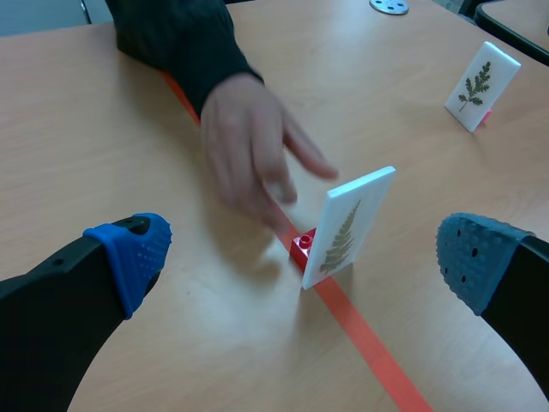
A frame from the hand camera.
Estimate how far from the lens pixel [255, 342] is. Use a full sentence.
The image puts pixel [255, 342] at a depth of 9.7 inches.
Going by depth from the camera, is pixel [81, 287] the nearer one relative to pixel [75, 155]? Yes or no?
Yes
Of pixel [335, 185] and pixel [518, 367], which has the smaller depth? Use a full sentence.
Between pixel [335, 185] and pixel [518, 367], the one closer to the camera is pixel [518, 367].
Tell me if pixel [98, 51] is nearer to the camera than 10 inches. Yes or no?
No
